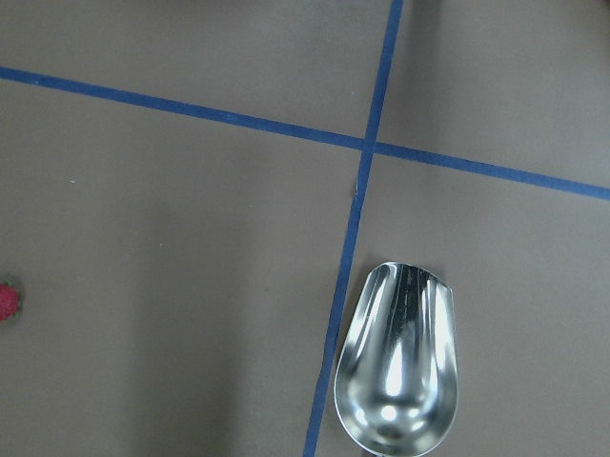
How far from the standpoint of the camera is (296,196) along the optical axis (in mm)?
381

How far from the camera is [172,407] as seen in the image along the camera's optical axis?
37.6cm

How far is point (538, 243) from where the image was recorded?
0.388 meters

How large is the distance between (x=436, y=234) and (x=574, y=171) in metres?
0.136

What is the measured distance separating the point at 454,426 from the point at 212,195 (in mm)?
291

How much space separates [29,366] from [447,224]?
378 mm

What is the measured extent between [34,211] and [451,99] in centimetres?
37.1

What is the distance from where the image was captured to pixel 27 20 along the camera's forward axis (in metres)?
0.374

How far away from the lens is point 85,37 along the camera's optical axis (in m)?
0.375

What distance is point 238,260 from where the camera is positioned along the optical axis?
0.379 m

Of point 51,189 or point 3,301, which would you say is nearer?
point 3,301

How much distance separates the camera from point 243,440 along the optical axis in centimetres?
37.8

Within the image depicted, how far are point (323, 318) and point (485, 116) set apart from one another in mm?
227

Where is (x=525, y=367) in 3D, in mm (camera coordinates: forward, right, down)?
(386, 193, 124)

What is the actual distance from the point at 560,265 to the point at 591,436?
0.155 m

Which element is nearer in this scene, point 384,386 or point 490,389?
point 384,386

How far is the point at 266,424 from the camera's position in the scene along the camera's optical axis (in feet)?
1.242

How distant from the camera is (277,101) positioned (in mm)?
381

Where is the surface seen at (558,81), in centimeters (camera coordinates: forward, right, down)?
(38.9, 22.3, -12.9)

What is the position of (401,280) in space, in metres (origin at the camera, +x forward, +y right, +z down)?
(0.372, 0.081, 0.045)
